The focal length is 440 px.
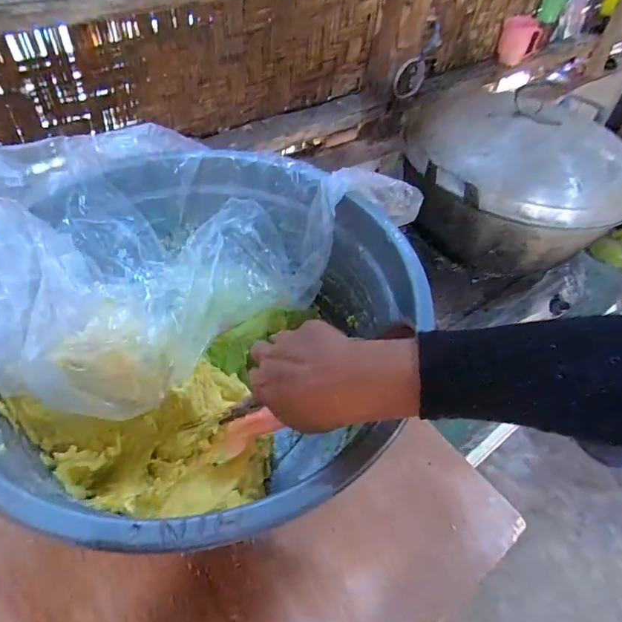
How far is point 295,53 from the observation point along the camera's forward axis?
98.8 centimetres

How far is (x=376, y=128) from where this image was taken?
1.166m

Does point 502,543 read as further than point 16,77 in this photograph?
No

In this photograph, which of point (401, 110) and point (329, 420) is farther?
point (401, 110)

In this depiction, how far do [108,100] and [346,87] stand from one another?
1.885ft

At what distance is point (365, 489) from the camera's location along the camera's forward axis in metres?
0.458

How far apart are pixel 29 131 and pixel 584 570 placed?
1.725m

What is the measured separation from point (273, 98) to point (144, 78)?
312mm

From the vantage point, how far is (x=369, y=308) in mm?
485

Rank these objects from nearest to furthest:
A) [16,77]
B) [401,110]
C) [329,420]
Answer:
[329,420] < [16,77] < [401,110]

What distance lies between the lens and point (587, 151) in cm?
80.1

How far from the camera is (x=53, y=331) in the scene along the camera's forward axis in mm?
358

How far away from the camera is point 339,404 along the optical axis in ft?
0.908

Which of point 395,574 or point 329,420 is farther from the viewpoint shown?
point 395,574

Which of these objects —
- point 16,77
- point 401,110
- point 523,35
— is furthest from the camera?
point 523,35

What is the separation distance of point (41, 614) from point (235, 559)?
0.166 metres

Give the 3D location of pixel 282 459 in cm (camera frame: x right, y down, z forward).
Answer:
(-3.2, 16.1, 47.4)

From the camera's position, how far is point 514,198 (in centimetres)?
79.7

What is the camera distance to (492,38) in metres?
1.323

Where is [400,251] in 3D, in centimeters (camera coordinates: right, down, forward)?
(8.4, -5.6, 42.4)

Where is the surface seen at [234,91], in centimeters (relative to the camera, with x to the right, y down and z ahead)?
(-16.7, -47.0, 94.9)

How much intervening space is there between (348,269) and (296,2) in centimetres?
71.1

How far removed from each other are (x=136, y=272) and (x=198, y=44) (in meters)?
0.595
